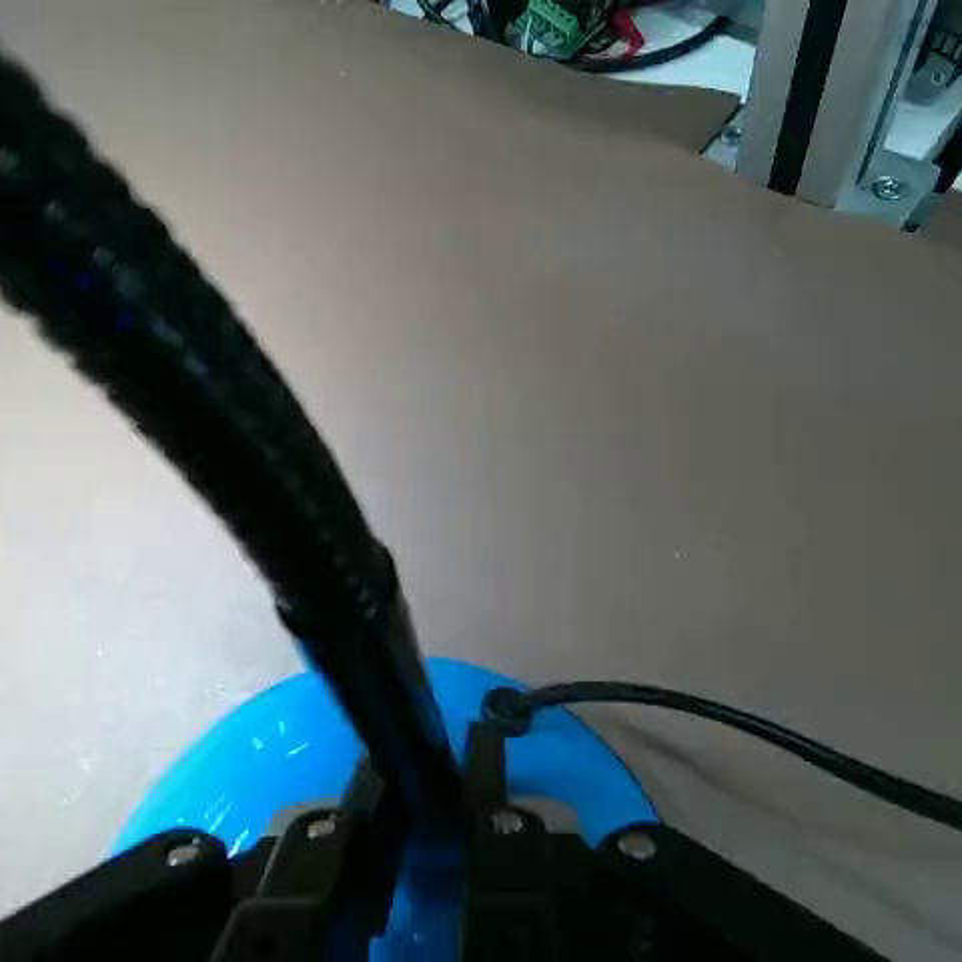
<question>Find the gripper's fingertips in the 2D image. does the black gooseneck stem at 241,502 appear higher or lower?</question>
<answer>Higher.</answer>
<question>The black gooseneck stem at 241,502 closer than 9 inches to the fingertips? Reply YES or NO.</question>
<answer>YES.</answer>
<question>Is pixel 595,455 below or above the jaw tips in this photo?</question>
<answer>Above.</answer>
